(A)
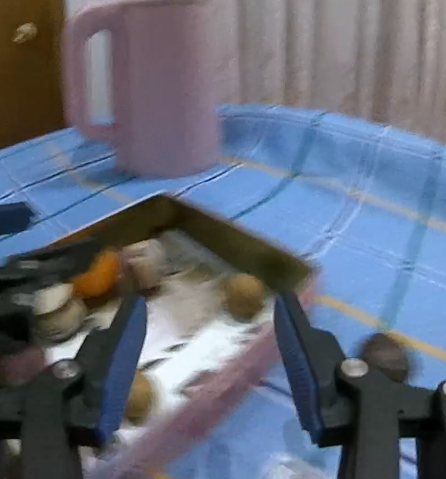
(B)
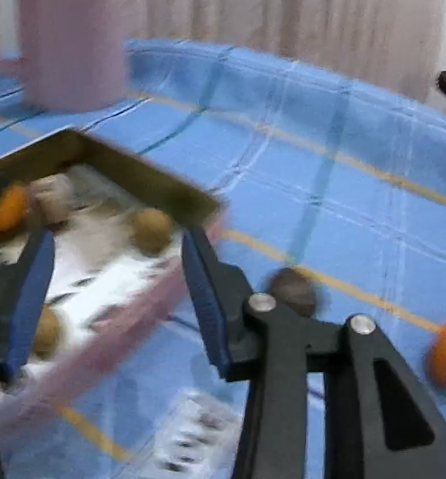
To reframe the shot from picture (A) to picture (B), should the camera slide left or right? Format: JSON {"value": "right"}
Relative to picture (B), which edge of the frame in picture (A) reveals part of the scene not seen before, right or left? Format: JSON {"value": "left"}
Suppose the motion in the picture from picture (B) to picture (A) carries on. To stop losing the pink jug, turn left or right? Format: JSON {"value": "right"}
